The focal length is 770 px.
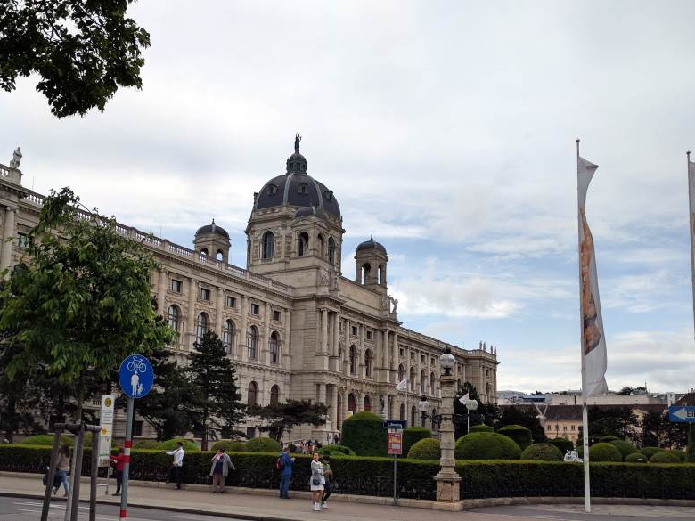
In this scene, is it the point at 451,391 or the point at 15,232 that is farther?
the point at 15,232

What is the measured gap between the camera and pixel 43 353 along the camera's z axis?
1465 cm

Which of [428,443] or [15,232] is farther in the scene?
[15,232]

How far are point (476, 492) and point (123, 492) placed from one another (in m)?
15.3

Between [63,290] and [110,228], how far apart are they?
190 cm

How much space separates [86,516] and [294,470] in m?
9.15

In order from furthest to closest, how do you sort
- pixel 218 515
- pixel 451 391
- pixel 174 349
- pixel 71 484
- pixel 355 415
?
pixel 174 349, pixel 355 415, pixel 451 391, pixel 218 515, pixel 71 484

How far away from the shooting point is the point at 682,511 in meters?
25.8

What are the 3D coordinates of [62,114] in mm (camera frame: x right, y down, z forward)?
(-5091, -2612, 13564)

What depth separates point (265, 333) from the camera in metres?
78.4

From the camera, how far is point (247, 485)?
27.4 metres

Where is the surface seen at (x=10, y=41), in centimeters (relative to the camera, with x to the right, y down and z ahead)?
(-578, -375, 1297)

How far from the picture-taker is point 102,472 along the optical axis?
110 ft

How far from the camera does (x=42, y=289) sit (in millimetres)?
14577

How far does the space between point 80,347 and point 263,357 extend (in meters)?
63.6

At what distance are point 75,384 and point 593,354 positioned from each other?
88.1ft

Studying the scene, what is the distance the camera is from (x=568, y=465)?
27962 mm

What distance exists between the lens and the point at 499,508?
81.5ft

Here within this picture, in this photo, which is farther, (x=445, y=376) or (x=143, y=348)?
(x=445, y=376)

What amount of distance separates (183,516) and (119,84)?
11.4 metres

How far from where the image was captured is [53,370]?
47.3 ft

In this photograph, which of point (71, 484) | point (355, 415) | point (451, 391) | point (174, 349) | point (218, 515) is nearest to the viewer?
point (71, 484)

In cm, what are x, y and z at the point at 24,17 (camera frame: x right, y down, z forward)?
(-546, -411, 1281)
